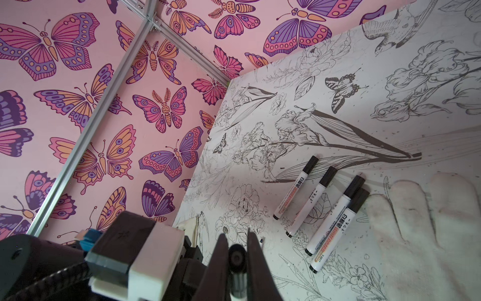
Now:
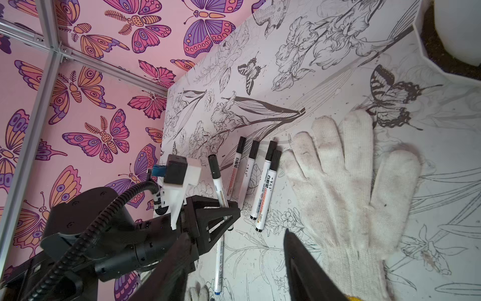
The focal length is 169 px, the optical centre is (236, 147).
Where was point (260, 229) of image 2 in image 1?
[315, 270]
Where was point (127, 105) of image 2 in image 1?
[191, 85]
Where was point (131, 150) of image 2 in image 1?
[182, 128]
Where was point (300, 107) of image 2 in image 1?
[413, 150]
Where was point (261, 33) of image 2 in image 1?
[370, 49]
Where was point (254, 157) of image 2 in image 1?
[326, 185]
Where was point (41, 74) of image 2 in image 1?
[132, 38]
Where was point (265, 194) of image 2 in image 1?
[334, 234]
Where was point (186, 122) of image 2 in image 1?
[244, 118]
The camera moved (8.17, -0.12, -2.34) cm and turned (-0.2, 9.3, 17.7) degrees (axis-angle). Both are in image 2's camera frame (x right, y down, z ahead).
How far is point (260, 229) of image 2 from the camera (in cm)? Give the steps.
Match in image 1: (315, 270)
Lens distortion: small, but non-square pixels can throw off triangulation
Estimated depth: about 29.6 cm
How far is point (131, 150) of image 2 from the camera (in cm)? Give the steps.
Match in image 1: (182, 128)
Lens distortion: small
Corrected for the turn = (182, 128) rotated by (0.2, -9.3, -17.7) degrees = (147, 149)
Parallax in x = 147 - 131 = 16 px
Pixels from centre = 147 - 236 = -89 px
Depth = (focal length * move right - pixels from centre * move ahead) / parallax = (169 * 8.17 - (-89) * (-2.34)) / 16 = (1380.73 - 208.26) / 16 = 1172.47 / 16 = 73.3 cm
